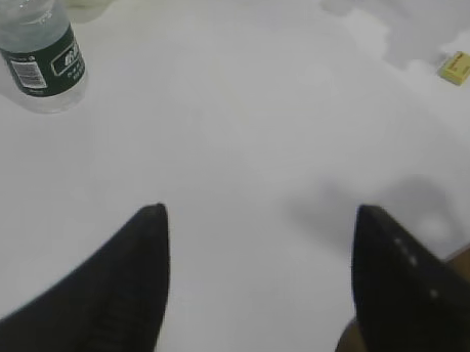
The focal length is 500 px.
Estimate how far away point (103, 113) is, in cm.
45.4
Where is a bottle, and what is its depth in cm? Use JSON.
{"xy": [22, 9], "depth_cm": 37.6}
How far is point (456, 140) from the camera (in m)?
0.433
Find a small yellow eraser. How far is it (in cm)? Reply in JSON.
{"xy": [461, 63], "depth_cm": 47.7}
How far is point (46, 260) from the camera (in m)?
0.366
